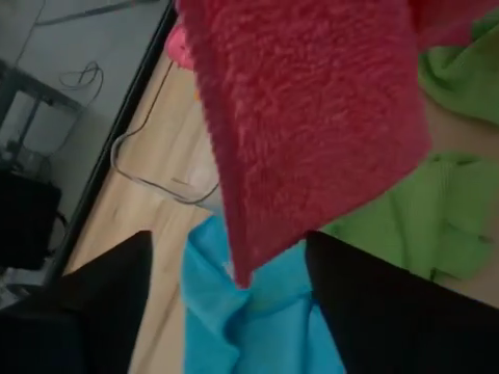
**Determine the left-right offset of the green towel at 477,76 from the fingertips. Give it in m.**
right: 0.183 meters

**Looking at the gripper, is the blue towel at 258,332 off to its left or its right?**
right

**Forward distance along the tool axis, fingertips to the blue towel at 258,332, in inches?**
5.7 inches

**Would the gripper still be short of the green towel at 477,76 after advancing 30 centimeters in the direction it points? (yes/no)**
no

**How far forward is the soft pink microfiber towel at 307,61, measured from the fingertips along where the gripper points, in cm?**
0.5 centimeters

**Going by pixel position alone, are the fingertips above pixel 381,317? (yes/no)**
yes

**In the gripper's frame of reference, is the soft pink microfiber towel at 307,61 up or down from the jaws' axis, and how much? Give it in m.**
up: 0.057 meters

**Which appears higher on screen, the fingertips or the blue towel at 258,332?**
the fingertips

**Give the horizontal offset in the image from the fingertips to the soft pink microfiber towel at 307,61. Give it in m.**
right: 0.019 meters

